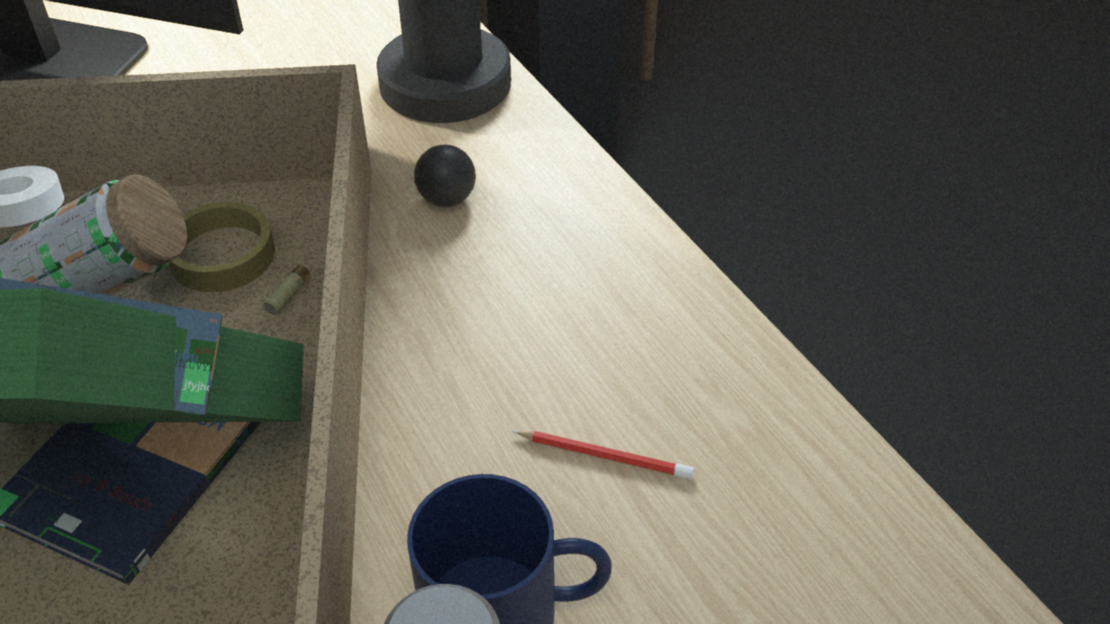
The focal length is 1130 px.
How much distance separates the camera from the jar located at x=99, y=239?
0.844 metres

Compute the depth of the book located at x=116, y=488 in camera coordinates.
0.806 metres

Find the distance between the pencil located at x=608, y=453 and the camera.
0.836 metres

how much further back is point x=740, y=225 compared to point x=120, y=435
1.388 metres

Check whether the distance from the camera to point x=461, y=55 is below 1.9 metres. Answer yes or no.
yes

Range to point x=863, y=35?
2.707 metres

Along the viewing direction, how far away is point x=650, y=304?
0.956 metres

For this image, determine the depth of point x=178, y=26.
1.261 metres

